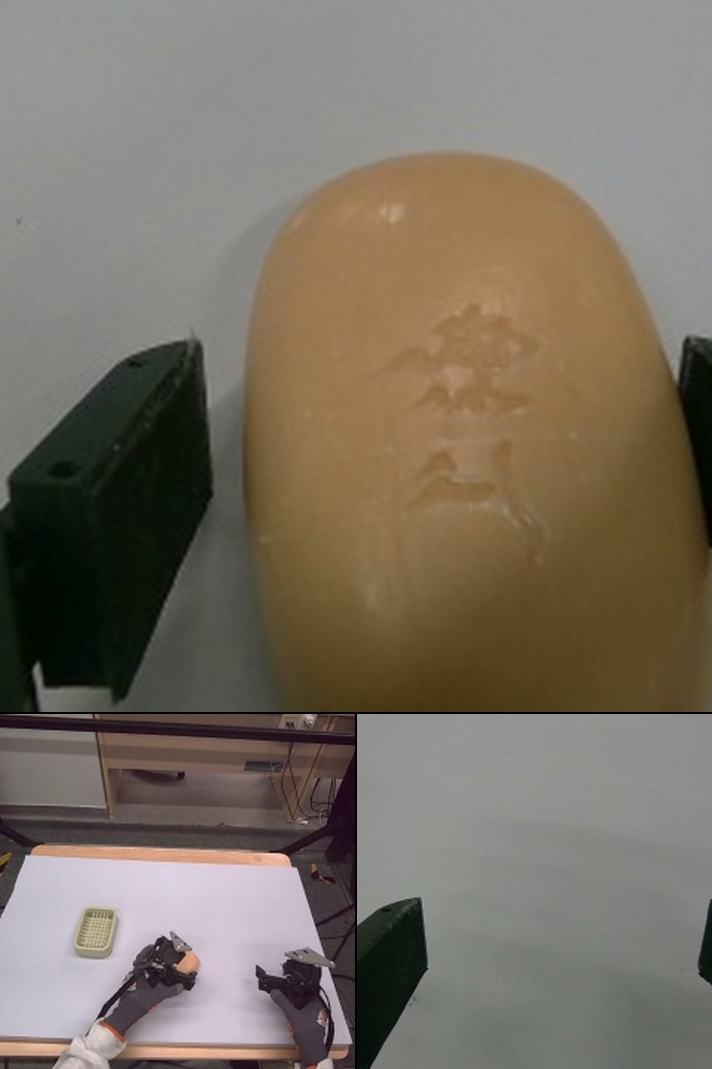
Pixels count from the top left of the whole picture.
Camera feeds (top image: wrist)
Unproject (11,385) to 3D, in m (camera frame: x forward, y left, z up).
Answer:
(0.116, 0.056, -0.005)

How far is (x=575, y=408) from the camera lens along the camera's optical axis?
0.250ft

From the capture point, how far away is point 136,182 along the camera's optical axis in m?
0.128

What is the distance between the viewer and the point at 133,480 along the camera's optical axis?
0.071m

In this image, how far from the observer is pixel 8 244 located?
12.4 cm

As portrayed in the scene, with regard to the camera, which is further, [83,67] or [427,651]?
[83,67]

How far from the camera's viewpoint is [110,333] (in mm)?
118

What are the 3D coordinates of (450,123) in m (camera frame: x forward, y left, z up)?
(0.132, -0.018, 0.043)

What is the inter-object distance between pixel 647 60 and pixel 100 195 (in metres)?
0.107

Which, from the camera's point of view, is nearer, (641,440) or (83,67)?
(641,440)

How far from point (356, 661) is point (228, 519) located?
0.035 meters

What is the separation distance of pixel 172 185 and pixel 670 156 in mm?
91

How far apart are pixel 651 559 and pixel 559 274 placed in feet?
0.115

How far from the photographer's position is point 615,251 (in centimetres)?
9.1

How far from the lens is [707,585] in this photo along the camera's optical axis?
0.260 ft

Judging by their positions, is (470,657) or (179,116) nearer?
(470,657)

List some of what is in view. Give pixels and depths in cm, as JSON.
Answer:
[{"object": "peach-coloured oval soap bar", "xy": [460, 457], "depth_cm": 7.4}]

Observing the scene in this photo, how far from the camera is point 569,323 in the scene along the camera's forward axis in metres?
0.080
